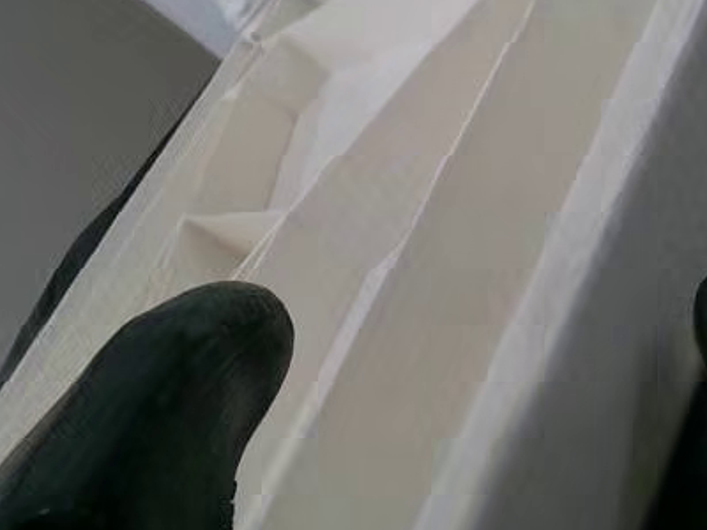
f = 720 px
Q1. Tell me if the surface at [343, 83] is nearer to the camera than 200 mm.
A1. No.

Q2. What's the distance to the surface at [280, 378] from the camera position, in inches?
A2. Approx. 4.0 in.

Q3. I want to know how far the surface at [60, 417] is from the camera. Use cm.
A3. Approx. 6.8 cm.

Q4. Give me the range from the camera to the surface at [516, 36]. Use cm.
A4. Approx. 14.1 cm.

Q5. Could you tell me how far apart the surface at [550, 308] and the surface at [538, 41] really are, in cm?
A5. Approx. 6.6 cm.

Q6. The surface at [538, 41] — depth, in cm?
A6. Approx. 14.1 cm.

